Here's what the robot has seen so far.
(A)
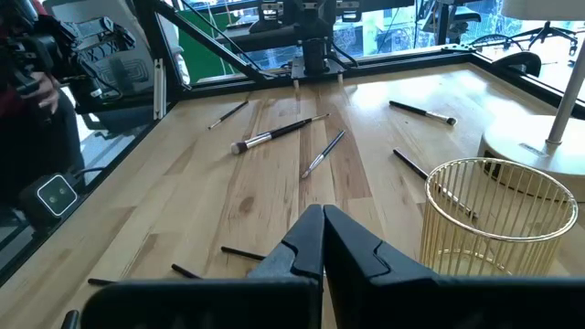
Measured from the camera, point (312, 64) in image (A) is 71.5 cm away.
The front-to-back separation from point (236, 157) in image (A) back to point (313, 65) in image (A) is 24.5 cm.
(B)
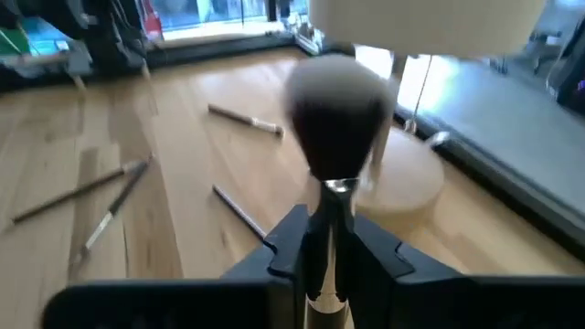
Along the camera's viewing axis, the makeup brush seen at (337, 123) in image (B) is 7.4 cm out.
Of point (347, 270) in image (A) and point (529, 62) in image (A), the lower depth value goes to point (347, 270) in image (A).
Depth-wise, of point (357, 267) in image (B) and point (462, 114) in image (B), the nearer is point (357, 267) in image (B).
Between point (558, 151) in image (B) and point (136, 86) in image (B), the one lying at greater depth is point (558, 151) in image (B).
